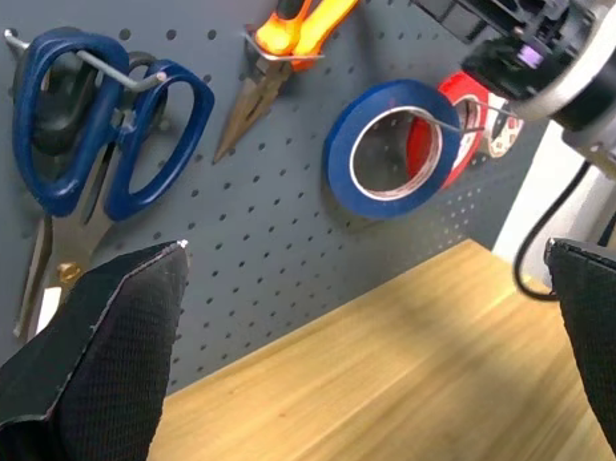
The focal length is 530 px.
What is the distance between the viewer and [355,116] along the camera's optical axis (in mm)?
371

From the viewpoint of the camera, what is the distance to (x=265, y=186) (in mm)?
378

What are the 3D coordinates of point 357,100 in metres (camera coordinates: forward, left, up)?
(0.371, -0.035, 0.094)

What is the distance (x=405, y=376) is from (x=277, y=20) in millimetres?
324

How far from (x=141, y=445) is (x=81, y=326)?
0.077 feet

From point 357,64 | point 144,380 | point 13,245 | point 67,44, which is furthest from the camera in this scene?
point 357,64

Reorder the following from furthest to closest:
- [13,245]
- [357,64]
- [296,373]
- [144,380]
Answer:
[296,373], [357,64], [13,245], [144,380]

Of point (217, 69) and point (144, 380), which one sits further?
point (217, 69)

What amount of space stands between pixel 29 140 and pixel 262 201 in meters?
0.192

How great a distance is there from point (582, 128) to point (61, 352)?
10.64 inches

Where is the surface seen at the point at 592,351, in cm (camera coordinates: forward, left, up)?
(8.8, -4.9, -2.1)

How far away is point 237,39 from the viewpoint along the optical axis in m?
0.292

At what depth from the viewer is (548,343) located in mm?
546

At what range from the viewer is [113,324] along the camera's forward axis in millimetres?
73

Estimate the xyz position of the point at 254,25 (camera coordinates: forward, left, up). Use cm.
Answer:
(29.5, 3.1, 11.8)

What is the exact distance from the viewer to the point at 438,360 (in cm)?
49.1

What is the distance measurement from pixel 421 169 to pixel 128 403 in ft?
1.315

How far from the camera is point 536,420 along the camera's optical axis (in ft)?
1.490

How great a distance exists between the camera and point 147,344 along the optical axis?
0.272ft

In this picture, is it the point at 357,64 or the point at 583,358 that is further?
the point at 357,64

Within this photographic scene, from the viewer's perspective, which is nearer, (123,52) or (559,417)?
(123,52)

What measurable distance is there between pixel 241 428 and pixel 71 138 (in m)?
0.260

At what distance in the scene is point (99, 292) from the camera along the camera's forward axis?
0.076 m
